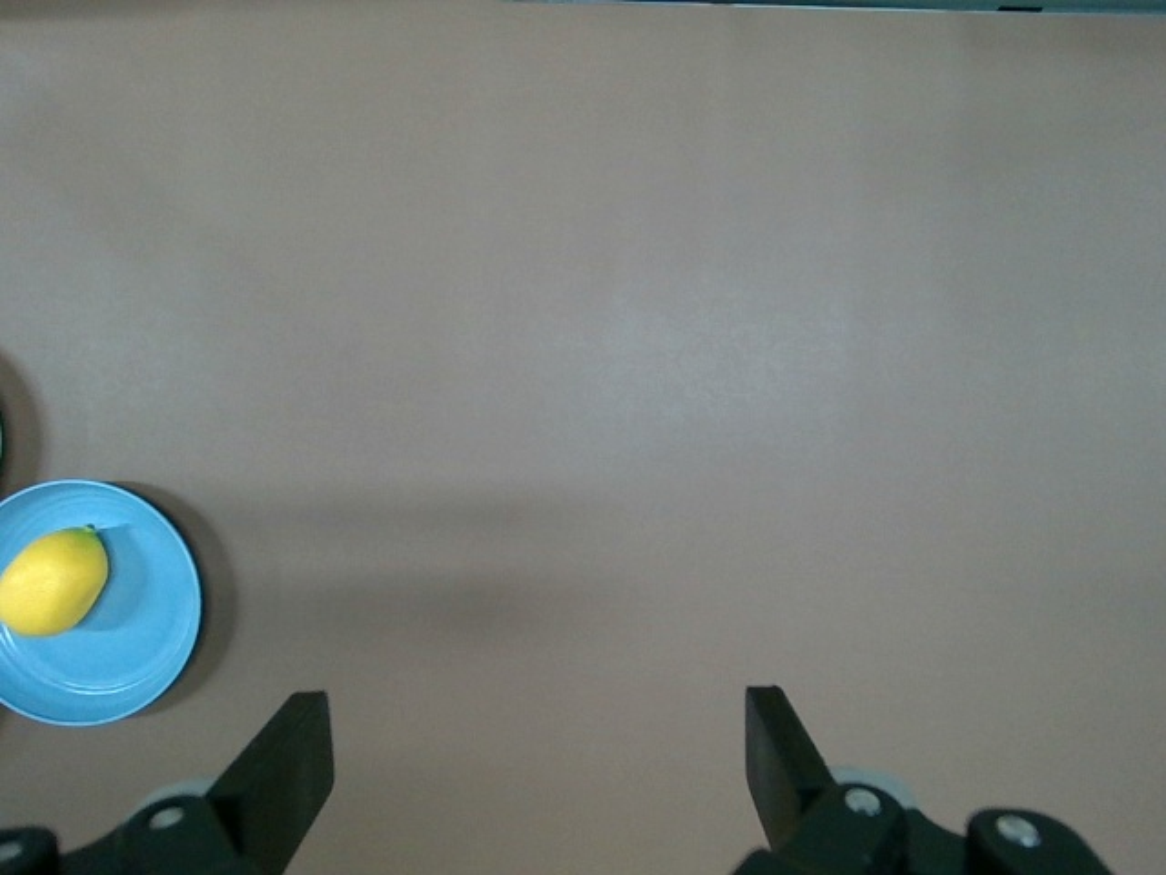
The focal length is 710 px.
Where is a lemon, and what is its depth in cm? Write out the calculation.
Location: (55, 582)
Edge pixels: (54, 533), (54, 633)
Size in pixels = 633 - 533 = 100 px
Real size: about 7.6 cm
Depth = focal length * real size / size in pixels = 710 * 7.6 / 100 = 54.0 cm
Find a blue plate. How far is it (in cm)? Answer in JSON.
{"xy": [86, 675], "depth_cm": 57.4}
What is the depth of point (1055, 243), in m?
0.576
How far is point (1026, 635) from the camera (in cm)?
58.6
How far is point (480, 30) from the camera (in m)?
0.570
